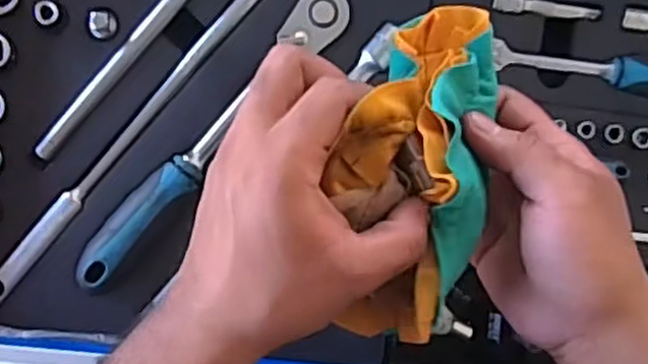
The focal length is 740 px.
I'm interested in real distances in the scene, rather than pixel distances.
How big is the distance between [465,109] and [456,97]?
0.036 feet

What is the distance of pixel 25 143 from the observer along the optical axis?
46.1cm

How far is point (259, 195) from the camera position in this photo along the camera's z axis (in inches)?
12.15

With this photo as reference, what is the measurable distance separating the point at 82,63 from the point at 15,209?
101 mm

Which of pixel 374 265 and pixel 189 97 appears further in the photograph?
pixel 189 97

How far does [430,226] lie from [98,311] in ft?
0.801

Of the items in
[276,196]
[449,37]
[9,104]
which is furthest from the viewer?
[9,104]

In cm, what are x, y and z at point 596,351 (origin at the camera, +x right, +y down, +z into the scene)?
(12.7, 7.9, 34.4)

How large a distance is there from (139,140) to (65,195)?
59 millimetres

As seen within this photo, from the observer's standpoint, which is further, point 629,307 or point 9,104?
point 9,104

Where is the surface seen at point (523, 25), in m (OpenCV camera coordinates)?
(0.129, -0.100, 0.504)

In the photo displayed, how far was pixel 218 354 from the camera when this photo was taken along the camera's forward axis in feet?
1.040

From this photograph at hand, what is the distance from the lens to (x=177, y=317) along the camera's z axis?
322 mm

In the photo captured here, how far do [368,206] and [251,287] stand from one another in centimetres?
6.9

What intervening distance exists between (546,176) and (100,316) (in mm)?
294

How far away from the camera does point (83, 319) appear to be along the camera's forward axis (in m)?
0.469

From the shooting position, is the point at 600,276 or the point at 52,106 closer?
the point at 600,276

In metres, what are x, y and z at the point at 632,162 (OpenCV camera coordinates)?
(0.205, -0.012, 0.508)

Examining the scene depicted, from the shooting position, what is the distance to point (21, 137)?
1.508 ft

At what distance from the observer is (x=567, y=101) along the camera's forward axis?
0.501m

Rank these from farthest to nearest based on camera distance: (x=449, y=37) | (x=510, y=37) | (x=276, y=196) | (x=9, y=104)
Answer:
1. (x=510, y=37)
2. (x=9, y=104)
3. (x=449, y=37)
4. (x=276, y=196)

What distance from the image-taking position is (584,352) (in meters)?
0.349

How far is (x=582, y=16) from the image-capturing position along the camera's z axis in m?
0.510
